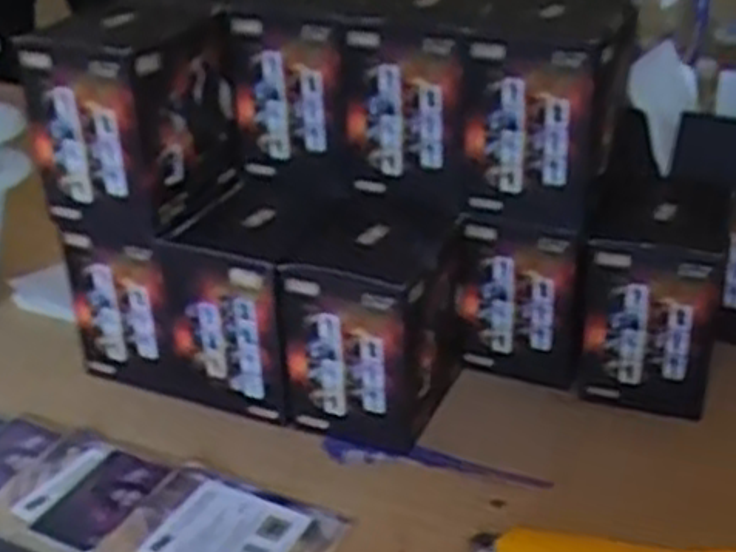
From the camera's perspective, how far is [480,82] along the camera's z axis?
1.817 feet

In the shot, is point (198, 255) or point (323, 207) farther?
point (323, 207)

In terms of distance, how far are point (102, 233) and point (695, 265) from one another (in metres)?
0.322

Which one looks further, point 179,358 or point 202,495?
point 179,358

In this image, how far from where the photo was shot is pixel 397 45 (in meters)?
0.552

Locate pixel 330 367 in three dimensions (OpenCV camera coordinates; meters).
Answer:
(-0.020, 0.049, 0.561)

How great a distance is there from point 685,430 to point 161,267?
12.15 inches

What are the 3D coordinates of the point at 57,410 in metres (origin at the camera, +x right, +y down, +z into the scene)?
(-0.180, 0.078, 0.613)

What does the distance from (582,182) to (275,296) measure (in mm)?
174

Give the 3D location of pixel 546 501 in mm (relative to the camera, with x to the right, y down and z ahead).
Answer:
(93, 118, 538)

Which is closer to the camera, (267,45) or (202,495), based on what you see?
(202,495)

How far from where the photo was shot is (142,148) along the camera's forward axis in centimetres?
55.1

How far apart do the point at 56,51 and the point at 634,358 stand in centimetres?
34.9

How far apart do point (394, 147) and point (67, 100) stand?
0.175 meters

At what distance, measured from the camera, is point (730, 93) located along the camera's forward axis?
0.689 metres

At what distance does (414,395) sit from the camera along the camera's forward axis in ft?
1.852

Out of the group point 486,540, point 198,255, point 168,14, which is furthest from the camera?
point 168,14

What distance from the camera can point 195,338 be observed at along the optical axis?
594 mm

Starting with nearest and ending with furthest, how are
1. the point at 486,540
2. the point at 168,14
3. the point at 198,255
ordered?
the point at 486,540
the point at 198,255
the point at 168,14

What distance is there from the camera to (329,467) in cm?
56.2

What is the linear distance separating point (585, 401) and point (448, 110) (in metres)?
0.188

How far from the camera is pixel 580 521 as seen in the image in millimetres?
537

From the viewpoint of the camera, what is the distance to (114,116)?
21.41 inches
